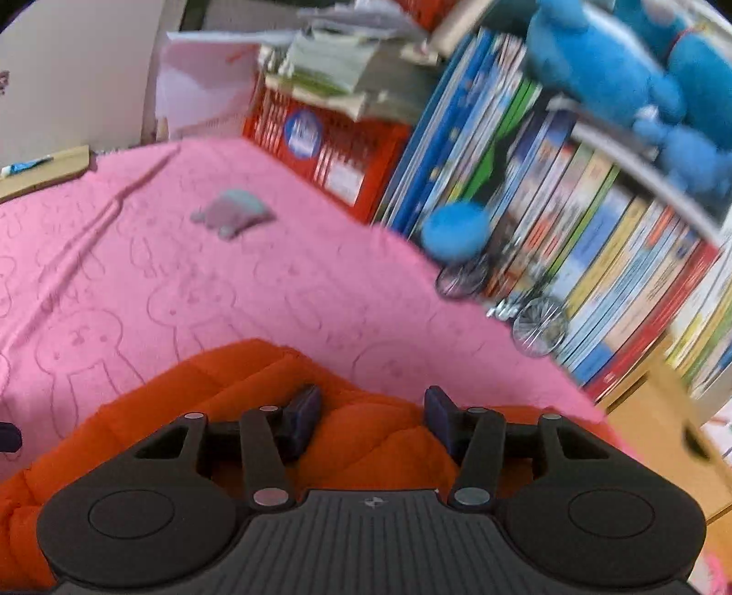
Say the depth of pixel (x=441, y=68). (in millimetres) 315 millimetres
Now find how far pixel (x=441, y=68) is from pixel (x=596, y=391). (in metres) 0.404 metres
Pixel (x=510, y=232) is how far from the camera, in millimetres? 353 millimetres
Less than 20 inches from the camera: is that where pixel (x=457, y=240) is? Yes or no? yes
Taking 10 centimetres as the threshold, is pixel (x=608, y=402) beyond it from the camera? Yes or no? yes
